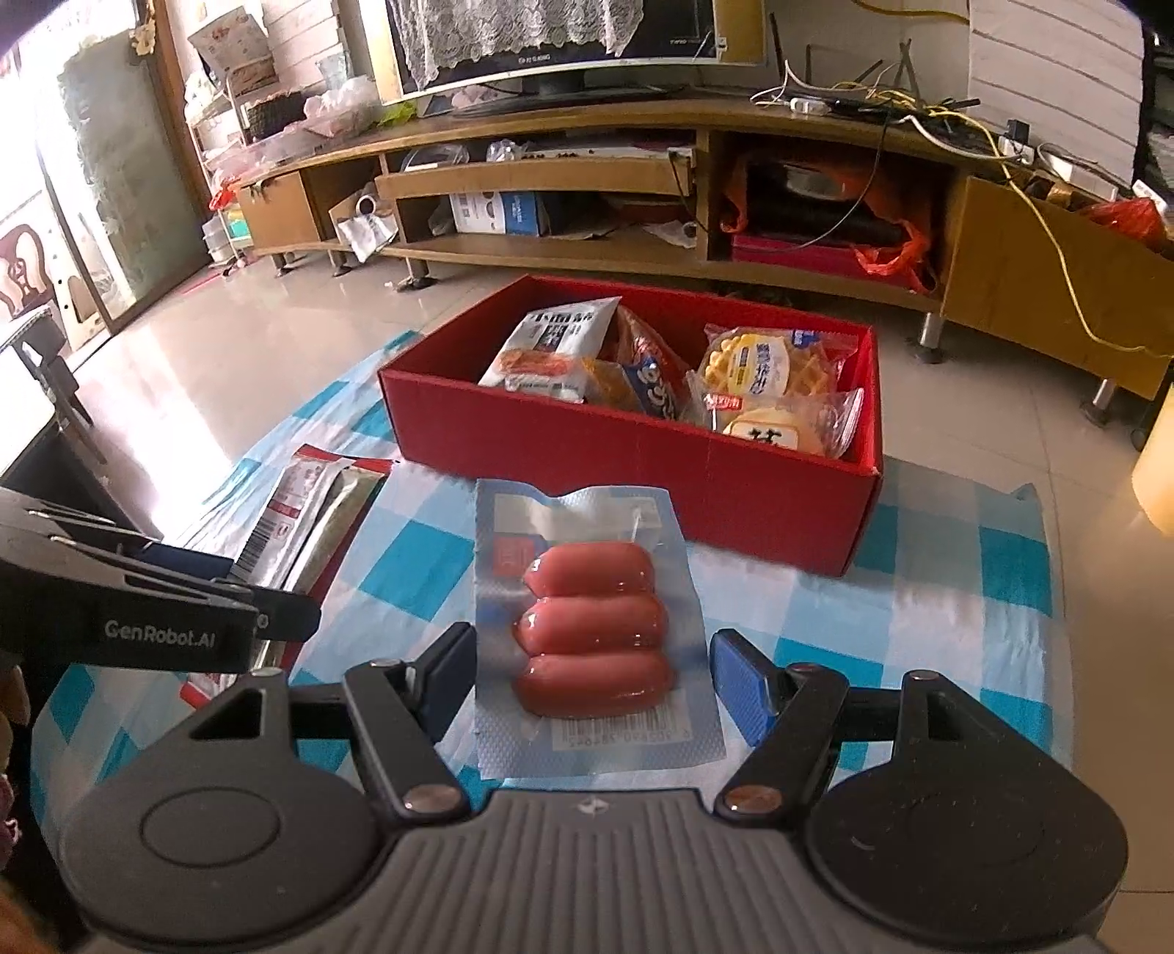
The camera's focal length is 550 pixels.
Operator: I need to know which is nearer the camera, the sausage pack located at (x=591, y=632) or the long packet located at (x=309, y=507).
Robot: Looks like the sausage pack.
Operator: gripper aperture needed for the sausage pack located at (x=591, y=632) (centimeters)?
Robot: It's about 5.9 cm across.
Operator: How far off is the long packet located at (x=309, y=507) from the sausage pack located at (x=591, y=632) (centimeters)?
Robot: Somewhere around 14.1 cm.
